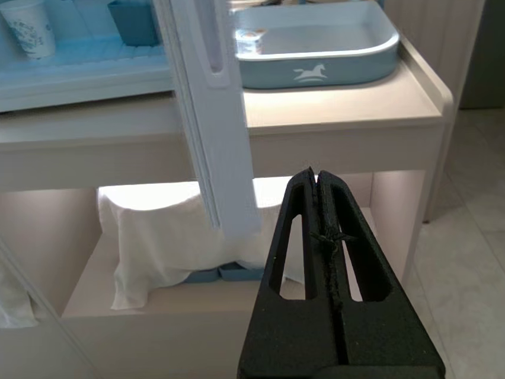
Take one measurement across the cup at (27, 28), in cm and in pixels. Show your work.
True span ≈ 6.3 cm
Endpoints: (13, 33), (49, 22)
Apparent span = sqrt((49 - 13)^2 + (33 - 22)^2) = 38 px
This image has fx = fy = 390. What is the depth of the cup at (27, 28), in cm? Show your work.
Depth = focal length * true span / apparent span = 390 * 6.3 / 38 = 64.7 cm
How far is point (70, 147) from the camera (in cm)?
60.2
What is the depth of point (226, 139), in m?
0.31
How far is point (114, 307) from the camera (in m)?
0.94
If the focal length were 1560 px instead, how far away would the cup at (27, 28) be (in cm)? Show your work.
Depth = focal length * true span / apparent span = 1560 * 6.3 / 38 = 258.6 cm
